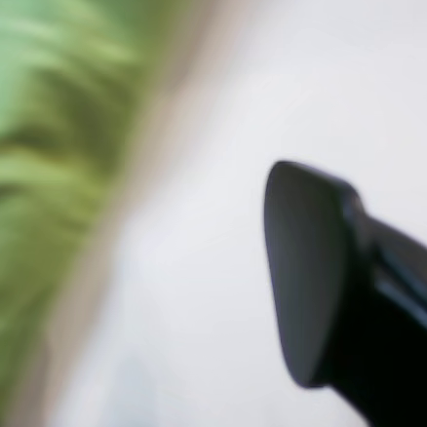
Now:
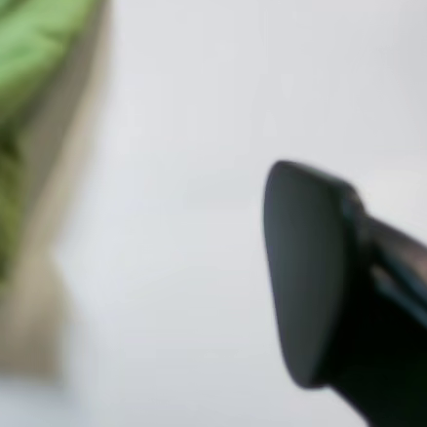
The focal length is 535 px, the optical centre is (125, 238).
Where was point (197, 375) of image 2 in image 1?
[393, 216]
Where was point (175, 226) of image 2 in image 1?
[359, 44]
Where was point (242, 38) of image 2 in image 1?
out of view
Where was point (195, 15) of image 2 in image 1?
out of view
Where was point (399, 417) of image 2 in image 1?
on the gripper
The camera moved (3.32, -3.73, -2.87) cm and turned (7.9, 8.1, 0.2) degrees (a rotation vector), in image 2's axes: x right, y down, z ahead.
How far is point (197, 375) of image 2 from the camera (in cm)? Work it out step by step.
Same point in image 1: (393, 216)
Lens distortion: small
Corrected for the turn = (393, 216) rotated by (-7.9, -8.1, -0.2) degrees = (305, 288)
Shift in x = 305 − 197 = 108 px
Pixels from centre = 305 − 125 = 180 px
Depth = (focal length × move right − pixels from centre × move ahead) ÷ shift = (535 × 3.32 − 180 × (-2.87)) ÷ 108 = (1776.2 − (-516.6)) ÷ 108 = 2292.8 ÷ 108 = 21.2 cm
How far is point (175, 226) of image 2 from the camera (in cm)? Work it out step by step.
Same point in image 1: (359, 44)
Lens distortion: small
Corrected for the turn = (359, 44) rotated by (-7.9, -8.1, -0.2) degrees = (266, 131)
Shift in y = 131 − 226 = -95 px
Pixels from centre = 131 − 238 = -107 px
Depth = (focal length × move down − pixels from centre × move ahead) ÷ shift = (535 × (-3.73) − (-107) × (-2.87)) ÷ (-95) = (-1995.55 − 307.09) ÷ (-95) = -2302.64 ÷ (-95) = 24.2 cm
